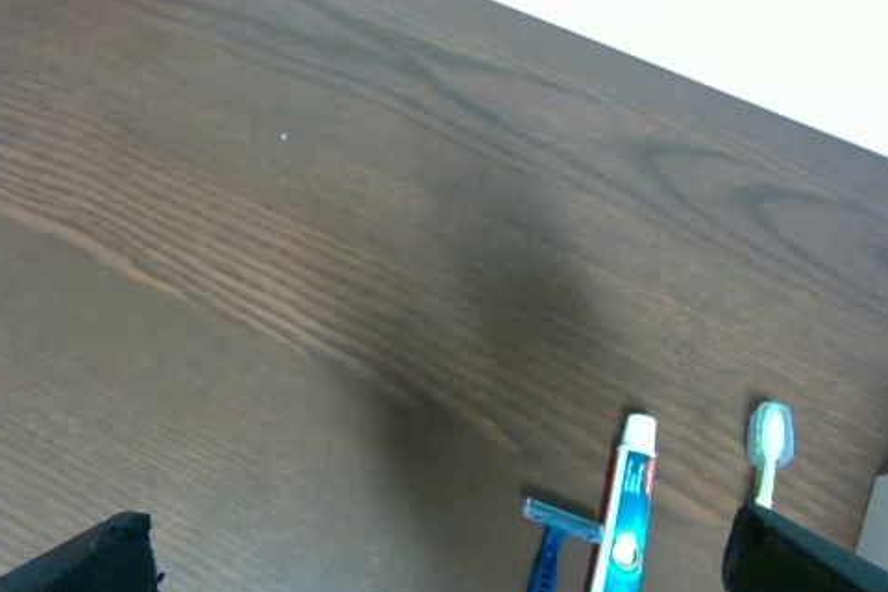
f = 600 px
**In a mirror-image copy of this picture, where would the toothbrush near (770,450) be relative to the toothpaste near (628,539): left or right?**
left

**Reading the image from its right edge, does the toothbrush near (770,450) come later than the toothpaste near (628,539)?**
no

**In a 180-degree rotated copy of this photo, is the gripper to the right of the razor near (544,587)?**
yes

